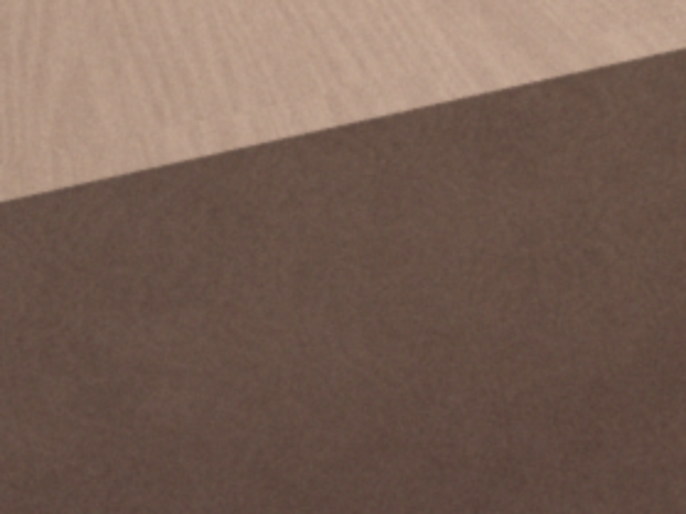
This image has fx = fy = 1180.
The distance between the lens and the surface at column 448, row 271 is 295 mm.
The distance from the camera to the surface at column 682, row 180 is 298 mm.
Looking through the camera, the surface at column 544, row 316 is about 311 mm away.
The surface at column 210, row 343 appears at a camera distance of 289 mm.
The depth of the surface at column 25, row 409 is 286 mm.
Measured from the camera, the surface at column 156, row 431 is 299 mm away.
